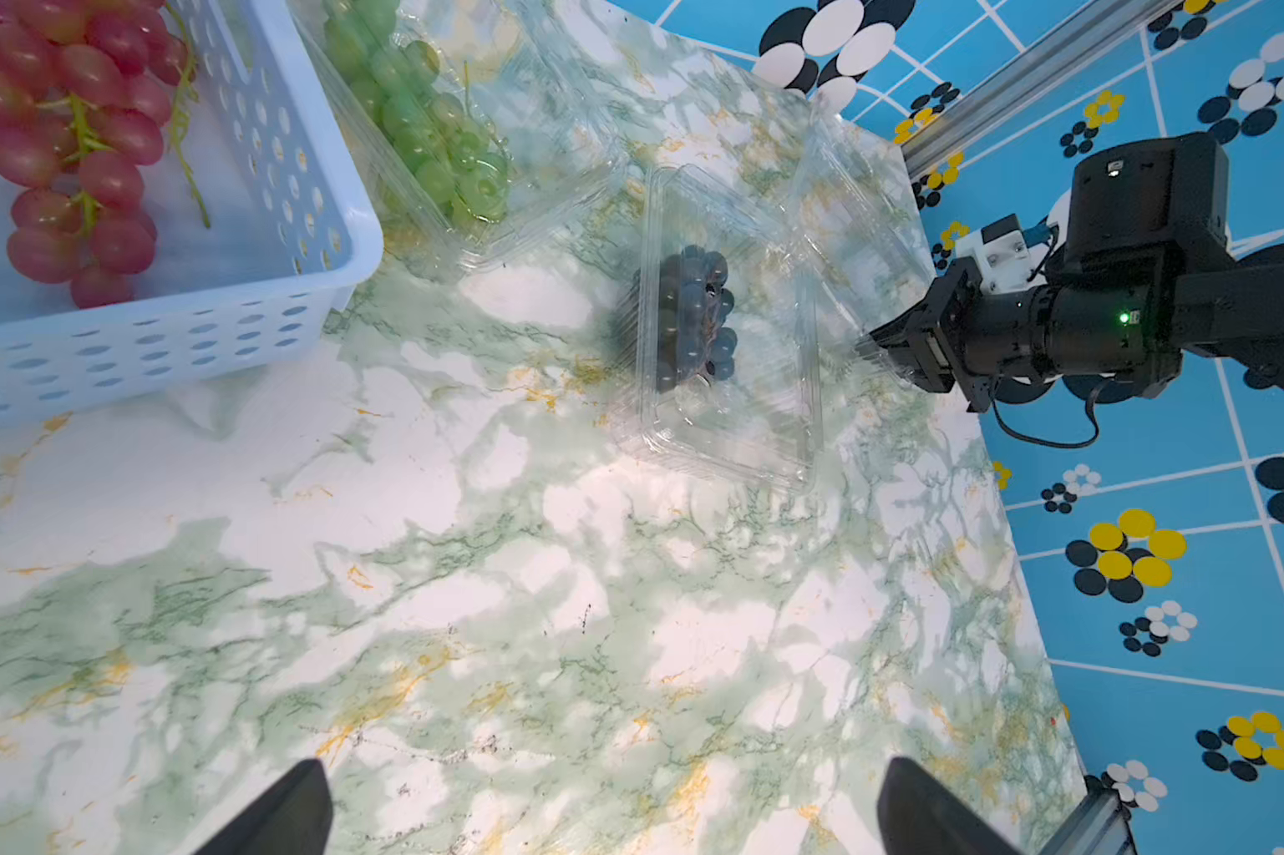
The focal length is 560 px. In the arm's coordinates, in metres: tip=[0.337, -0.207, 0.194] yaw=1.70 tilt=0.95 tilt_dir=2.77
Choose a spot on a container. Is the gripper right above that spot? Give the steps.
Container: pixel (486, 148)
Spot straight below the gripper: (358, 721)
Gap right in the picture ≈ 0.025 m
Gap up in the picture ≈ 0.274 m
Picture right, in the arm's axes = (cos(yaw), sin(yaw)) = (cos(1.70), sin(1.70)) = (-0.129, 0.992)
Picture up, in the arm's axes = (-sin(yaw), cos(yaw)) = (-0.992, -0.129)
Move = gap right × picture right + gap up × picture up = 0.025 × (-0.129, 0.992) + 0.274 × (-0.992, -0.129) = (-0.275, -0.011) m
Target = tip + move = (0.337, -0.207) + (-0.275, -0.011) = (0.062, -0.218) m
Distance to move = √((-0.275)² + (-0.011)²) = 0.275 m
Lined up (within 0.02 m)? 0.275 ≥ 0.02, so no
